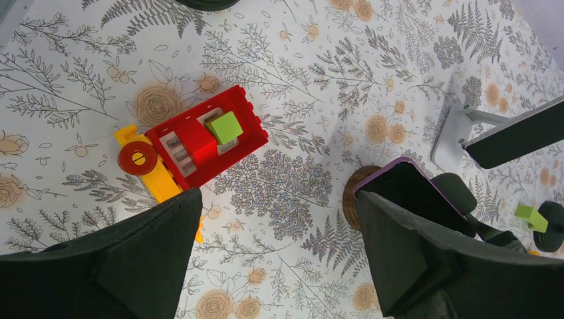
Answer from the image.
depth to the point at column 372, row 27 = 38.7 cm
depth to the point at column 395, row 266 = 10.2 cm
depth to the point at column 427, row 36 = 43.5 cm
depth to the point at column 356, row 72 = 37.9 cm
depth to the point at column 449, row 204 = 30.2 cm
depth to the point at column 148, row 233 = 9.3 cm
